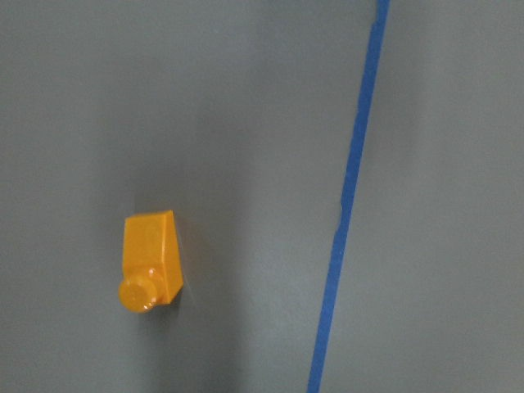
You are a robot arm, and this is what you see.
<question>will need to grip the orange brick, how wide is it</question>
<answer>~43 mm</answer>
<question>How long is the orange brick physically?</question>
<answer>~67 mm</answer>
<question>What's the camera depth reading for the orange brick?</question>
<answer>~266 mm</answer>
